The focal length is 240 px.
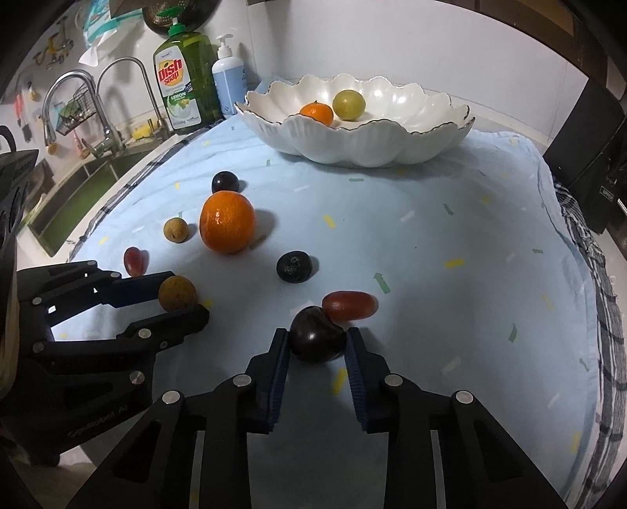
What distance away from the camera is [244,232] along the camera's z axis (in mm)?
155

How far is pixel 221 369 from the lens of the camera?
120 millimetres

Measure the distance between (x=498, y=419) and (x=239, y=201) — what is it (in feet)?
0.692

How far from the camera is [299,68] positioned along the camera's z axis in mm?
330

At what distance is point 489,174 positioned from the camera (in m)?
0.222

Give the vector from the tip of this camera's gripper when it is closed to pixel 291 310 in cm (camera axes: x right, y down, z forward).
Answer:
(-1.6, -1.2, 1.1)

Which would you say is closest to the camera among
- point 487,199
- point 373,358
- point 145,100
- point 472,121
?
point 373,358

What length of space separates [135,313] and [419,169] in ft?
0.964

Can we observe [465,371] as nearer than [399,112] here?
Yes

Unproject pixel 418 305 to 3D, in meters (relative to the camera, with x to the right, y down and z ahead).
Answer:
(0.061, 0.022, 0.135)

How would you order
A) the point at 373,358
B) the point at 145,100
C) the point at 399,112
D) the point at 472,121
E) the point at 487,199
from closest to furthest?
the point at 373,358, the point at 472,121, the point at 487,199, the point at 399,112, the point at 145,100

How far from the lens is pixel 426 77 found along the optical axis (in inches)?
10.99

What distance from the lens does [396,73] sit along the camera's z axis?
29.4 cm

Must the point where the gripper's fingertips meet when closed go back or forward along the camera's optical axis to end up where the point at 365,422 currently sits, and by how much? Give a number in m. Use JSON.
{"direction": "back", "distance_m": 0.062}

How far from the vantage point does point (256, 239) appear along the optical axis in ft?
0.578

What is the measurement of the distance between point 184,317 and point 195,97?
42.2 cm

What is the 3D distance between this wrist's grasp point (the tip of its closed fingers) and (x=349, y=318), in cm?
2.0

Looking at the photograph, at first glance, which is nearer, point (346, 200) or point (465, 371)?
point (465, 371)

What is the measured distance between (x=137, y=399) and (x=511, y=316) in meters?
0.207

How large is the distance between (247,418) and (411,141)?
0.667ft

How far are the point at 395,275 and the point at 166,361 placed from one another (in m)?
0.156

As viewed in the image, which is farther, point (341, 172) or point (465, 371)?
point (341, 172)

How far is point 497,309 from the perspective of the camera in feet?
0.412

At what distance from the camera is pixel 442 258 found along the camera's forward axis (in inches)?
6.07

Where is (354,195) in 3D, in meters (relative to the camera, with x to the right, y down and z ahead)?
(0.032, -0.063, 0.200)

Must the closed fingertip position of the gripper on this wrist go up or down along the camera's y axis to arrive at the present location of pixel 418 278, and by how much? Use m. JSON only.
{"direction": "up", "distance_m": 0.031}

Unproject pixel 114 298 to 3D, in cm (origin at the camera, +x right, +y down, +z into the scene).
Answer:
(-12.6, 1.8, 11.1)
